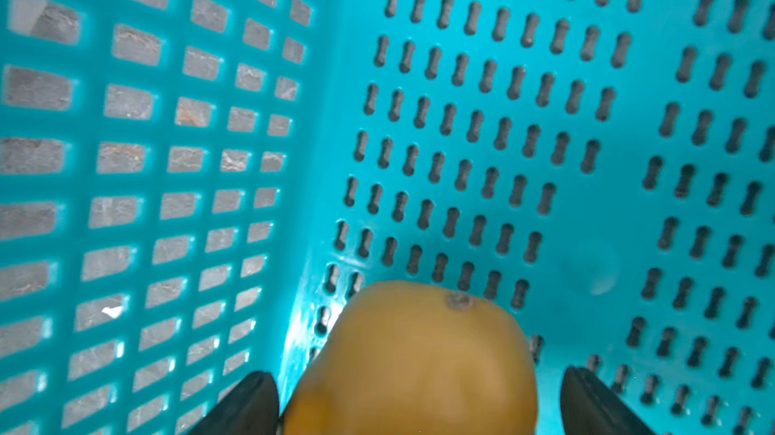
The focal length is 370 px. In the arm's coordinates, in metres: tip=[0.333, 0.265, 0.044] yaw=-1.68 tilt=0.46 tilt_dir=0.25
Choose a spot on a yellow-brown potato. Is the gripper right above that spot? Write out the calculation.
Yellow-brown potato: at (410, 392)
Where the gripper would land: (421, 387)
Offset right in the picture: about 0.001 m
Offset up in the picture: about 0.008 m
Picture right, in the arm's axes = (cos(yaw), sin(yaw)) = (cos(-1.68), sin(-1.68)) = (-0.109, -0.994)
Picture up, in the arm's axes = (-sin(yaw), cos(yaw)) = (0.994, -0.109)
Move = offset right * picture right + offset up * picture up = 0.001 * (-0.109, -0.994) + 0.008 * (0.994, -0.109) = (0.008, -0.002) m
New position = tip + move = (0.333, 0.265) + (0.008, -0.002) = (0.341, 0.263) m
Distance to move = sqrt(0.008^2 + (-0.002)^2) = 0.008 m
Lined up (within 0.02 m)? 0.008 < 0.02, so yes
